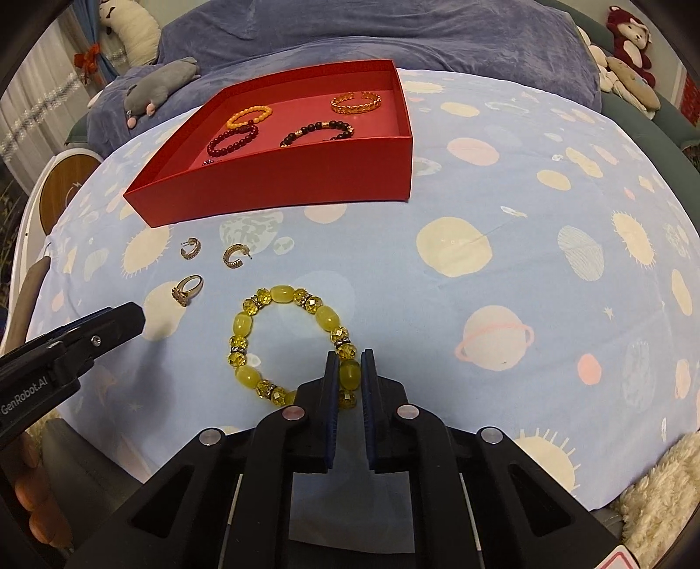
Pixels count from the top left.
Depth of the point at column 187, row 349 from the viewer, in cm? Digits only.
14.0
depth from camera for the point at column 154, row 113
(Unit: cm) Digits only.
70.4
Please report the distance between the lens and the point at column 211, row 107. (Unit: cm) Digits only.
26.0
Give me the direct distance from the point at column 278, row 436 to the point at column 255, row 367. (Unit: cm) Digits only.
7.1
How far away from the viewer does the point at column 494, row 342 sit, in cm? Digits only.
12.1
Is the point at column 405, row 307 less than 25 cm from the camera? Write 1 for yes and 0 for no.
1
